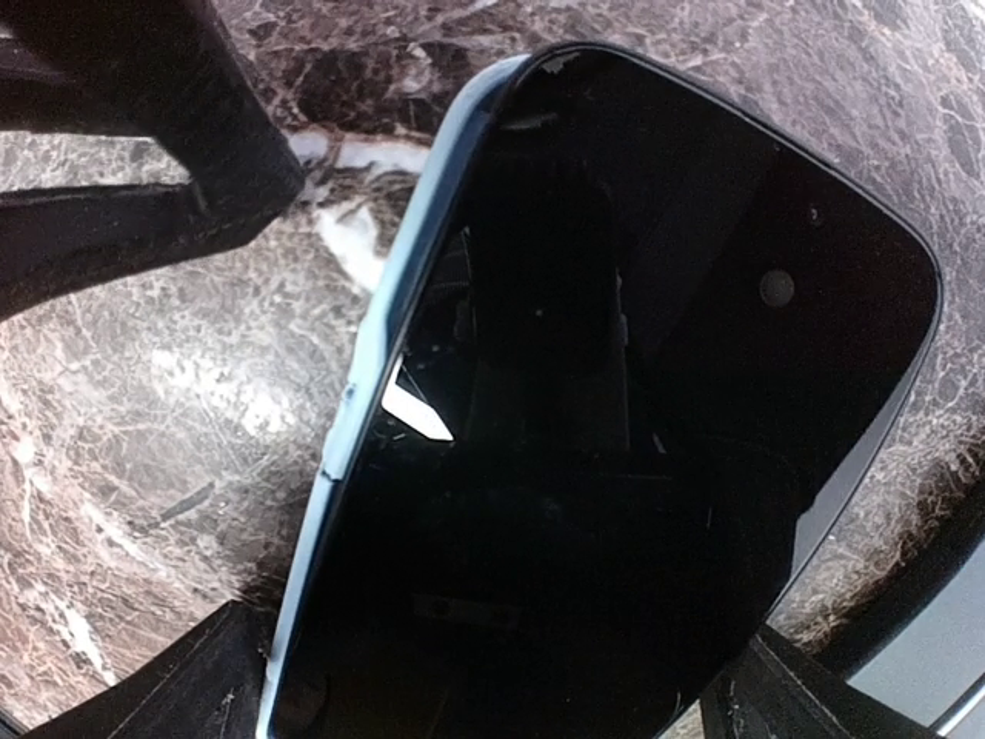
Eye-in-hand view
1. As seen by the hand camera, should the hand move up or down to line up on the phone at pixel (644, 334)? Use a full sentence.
Pointing the TCP at the phone at pixel (644, 334) means moving it in the image up.
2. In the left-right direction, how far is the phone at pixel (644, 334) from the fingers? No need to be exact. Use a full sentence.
The horizontal offset in the image from the tool tip to the phone at pixel (644, 334) is 2 cm right.
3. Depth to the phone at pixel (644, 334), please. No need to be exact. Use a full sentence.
The phone at pixel (644, 334) lies at roughly 7 cm from the camera.
